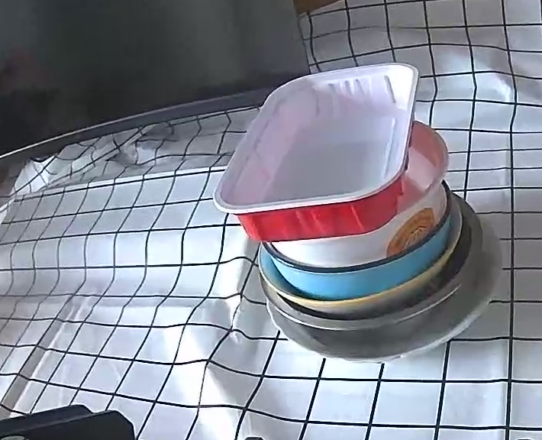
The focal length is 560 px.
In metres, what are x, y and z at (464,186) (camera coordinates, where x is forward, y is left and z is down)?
(0.565, -0.198, -0.038)

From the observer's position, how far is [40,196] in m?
0.79

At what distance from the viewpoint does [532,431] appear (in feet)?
1.07

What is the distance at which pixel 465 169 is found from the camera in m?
0.59

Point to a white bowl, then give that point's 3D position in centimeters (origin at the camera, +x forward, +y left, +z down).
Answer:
(419, 229), at (36.5, -9.7, 0.5)

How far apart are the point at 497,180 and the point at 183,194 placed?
34.2 centimetres

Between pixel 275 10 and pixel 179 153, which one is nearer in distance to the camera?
pixel 275 10

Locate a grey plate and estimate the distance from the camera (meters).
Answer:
(450, 321), 0.370 meters

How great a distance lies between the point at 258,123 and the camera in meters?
0.42

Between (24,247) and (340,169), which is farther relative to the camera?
(24,247)

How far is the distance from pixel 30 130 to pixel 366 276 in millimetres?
653

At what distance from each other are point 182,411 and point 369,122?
10.83 inches

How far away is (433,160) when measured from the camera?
37.2 centimetres

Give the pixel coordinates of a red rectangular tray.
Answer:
(327,168)

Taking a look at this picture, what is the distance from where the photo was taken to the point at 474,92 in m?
0.63

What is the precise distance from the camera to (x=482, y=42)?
64.3 cm

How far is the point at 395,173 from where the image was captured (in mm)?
315

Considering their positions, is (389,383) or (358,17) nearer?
(389,383)

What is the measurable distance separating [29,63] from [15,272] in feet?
0.96

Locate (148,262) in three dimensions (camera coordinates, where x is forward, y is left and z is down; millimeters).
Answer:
(611, 134, 43)
